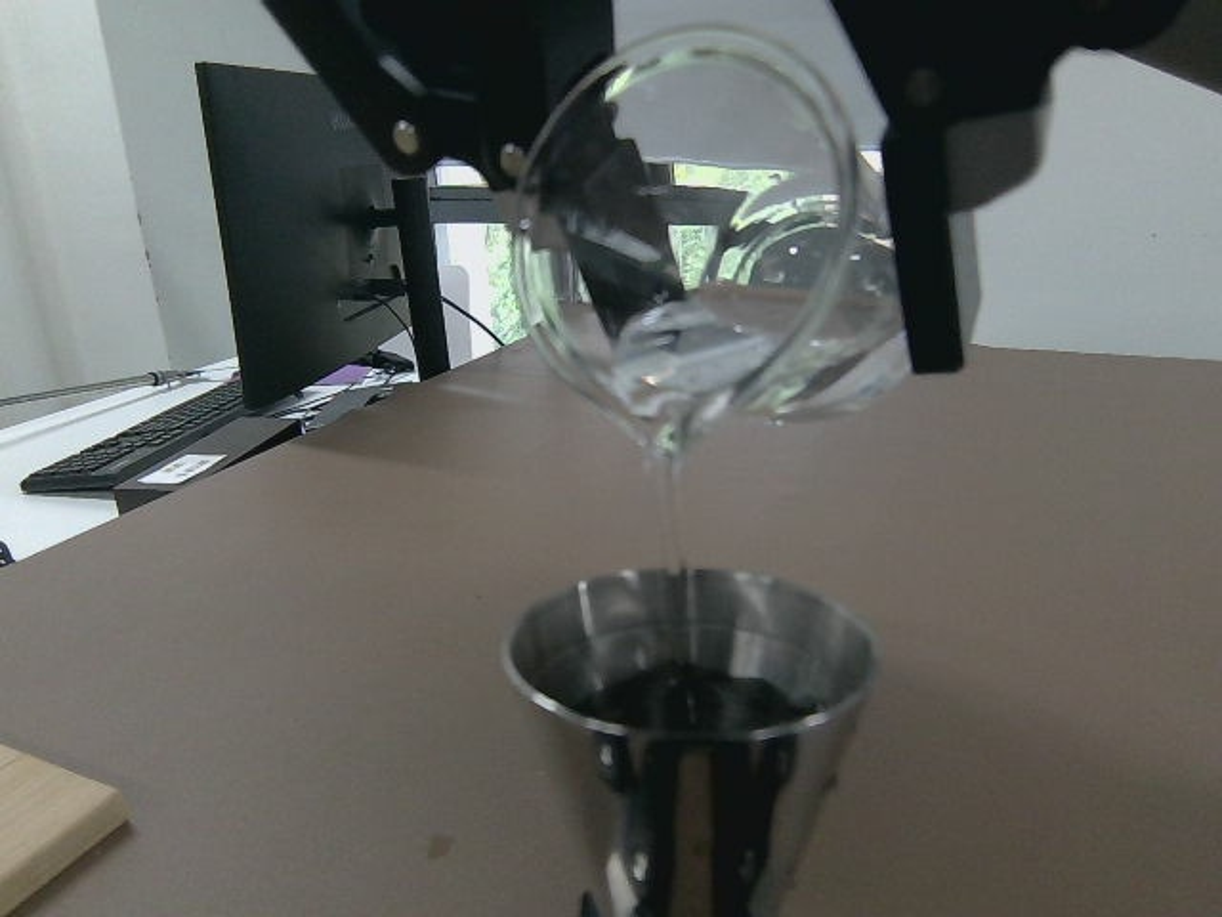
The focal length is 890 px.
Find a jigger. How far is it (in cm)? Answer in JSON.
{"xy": [697, 692], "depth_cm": 11.4}
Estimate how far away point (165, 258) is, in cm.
217.5
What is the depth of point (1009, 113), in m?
0.110
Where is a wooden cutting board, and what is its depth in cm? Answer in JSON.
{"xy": [58, 812], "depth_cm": 37.1}
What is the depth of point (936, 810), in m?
0.377
